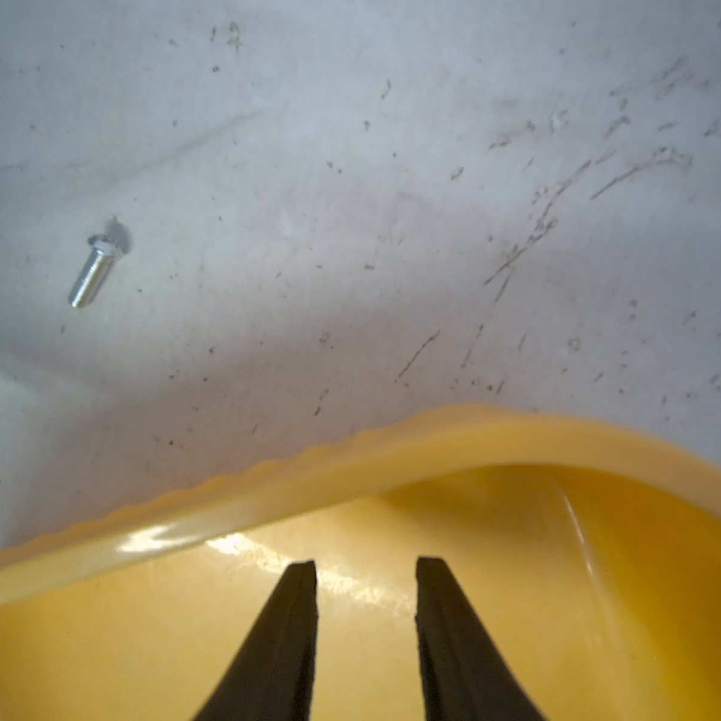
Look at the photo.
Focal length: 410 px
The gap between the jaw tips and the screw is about 115 millimetres.
